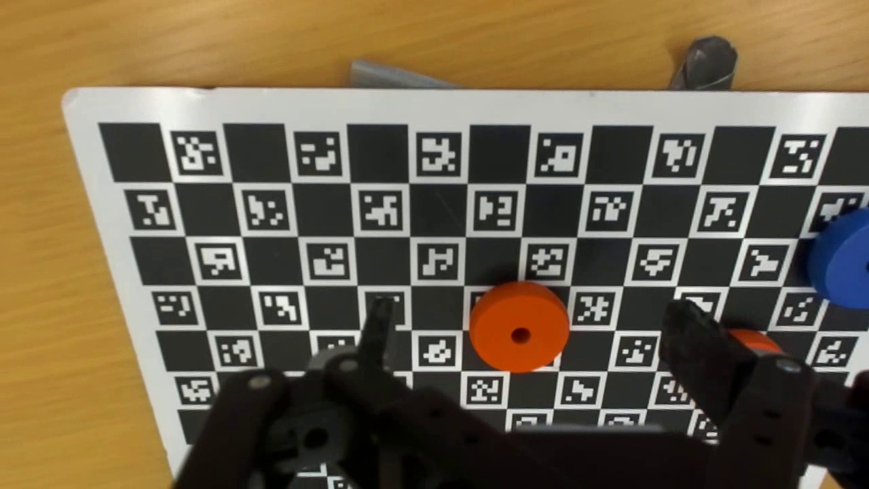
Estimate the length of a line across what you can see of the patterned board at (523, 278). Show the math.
True span ≈ 25.7 cm
Edge pixels: (114, 278), (805, 278)
Span in the image = 805 - 114 = 691 px
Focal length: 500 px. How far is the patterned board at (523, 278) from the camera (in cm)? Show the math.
Distance = focal length · true span / span in the image = 500 · 25.7 / 691 = 18.6 cm
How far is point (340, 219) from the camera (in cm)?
17.5
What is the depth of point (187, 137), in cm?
16.3
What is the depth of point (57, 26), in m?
0.169
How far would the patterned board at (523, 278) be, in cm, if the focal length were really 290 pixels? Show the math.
Distance = focal length · true span / span in the image = 290 · 25.7 / 691 = 10.8 cm
